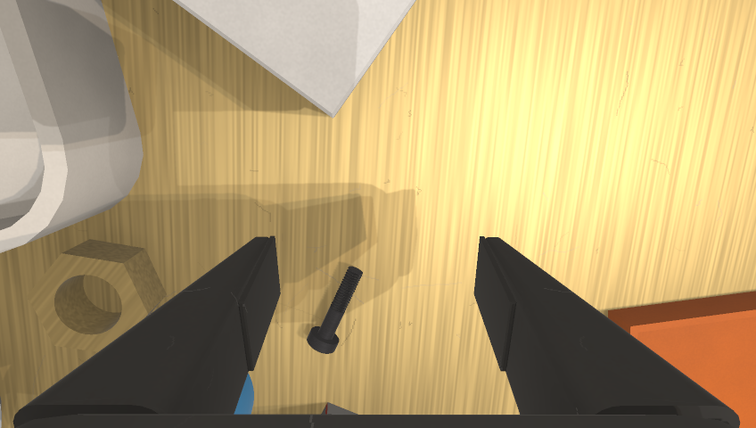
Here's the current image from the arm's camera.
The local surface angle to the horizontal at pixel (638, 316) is 90°.
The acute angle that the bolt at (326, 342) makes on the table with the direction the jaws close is 65°.
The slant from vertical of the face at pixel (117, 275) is 90°.
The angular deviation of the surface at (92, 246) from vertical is 0°.
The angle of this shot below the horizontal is 77°.
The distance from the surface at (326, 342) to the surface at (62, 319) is 86 millimetres.
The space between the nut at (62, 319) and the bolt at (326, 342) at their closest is 53 millimetres.
